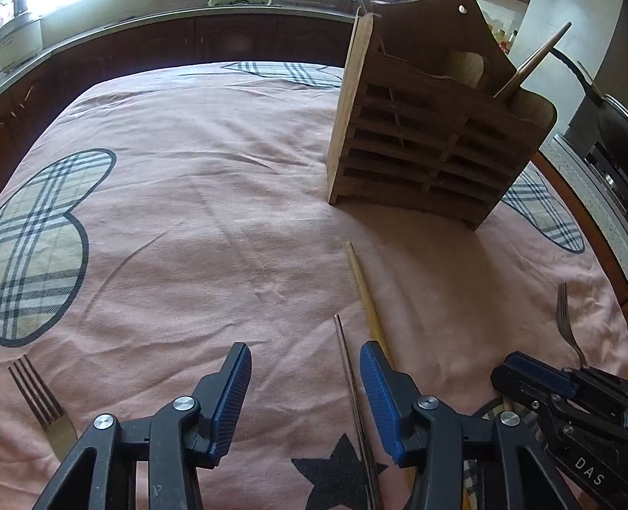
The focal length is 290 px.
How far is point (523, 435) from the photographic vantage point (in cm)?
5.5

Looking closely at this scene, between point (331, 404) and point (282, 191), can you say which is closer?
point (331, 404)

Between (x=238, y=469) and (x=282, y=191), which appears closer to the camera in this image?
(x=238, y=469)

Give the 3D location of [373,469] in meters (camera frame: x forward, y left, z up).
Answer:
(0.118, -0.033, -0.110)

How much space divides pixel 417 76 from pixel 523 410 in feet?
0.77

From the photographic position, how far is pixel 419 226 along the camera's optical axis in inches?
9.03

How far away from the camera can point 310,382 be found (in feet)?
0.47

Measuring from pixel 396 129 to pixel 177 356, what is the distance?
19.1 centimetres

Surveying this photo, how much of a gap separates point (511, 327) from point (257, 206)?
8.68 inches

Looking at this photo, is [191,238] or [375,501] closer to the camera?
[375,501]

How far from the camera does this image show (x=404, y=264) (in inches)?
7.92

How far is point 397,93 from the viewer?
15.2cm

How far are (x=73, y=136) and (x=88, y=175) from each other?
0.12 m

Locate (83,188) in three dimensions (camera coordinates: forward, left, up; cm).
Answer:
(19.1, 20.3, 6.4)

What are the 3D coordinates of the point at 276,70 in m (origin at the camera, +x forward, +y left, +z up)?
(0.402, 0.058, 0.304)

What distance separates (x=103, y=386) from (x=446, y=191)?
0.28 m

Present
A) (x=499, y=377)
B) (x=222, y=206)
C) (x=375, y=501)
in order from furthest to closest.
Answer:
(x=222, y=206) → (x=499, y=377) → (x=375, y=501)

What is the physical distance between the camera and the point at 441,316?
0.596ft

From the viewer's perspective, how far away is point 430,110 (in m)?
0.16

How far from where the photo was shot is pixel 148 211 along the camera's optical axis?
0.615ft

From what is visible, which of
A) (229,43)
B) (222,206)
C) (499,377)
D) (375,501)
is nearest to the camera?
(375,501)

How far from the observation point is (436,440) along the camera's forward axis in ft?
0.20

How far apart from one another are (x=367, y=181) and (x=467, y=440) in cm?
18.3
